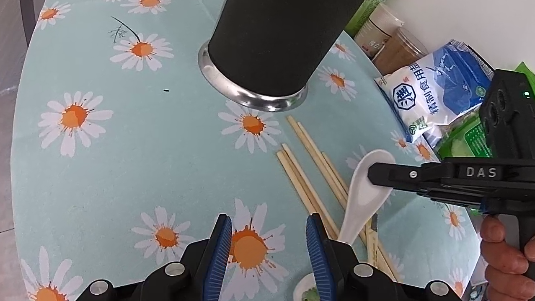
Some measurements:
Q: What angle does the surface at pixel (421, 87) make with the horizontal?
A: 50°
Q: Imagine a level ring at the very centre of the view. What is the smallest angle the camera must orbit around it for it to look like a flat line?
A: 50°
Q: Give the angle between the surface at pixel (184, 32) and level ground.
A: 0°
